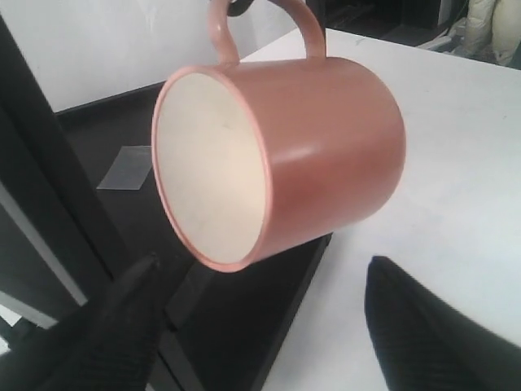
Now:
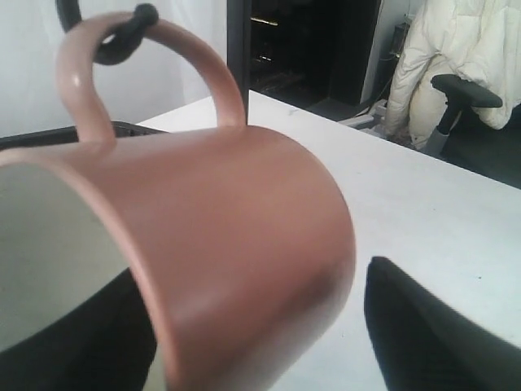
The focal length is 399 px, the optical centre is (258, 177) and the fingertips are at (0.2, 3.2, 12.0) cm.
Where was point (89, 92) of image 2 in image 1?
[226, 34]
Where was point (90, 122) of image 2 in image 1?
[226, 51]
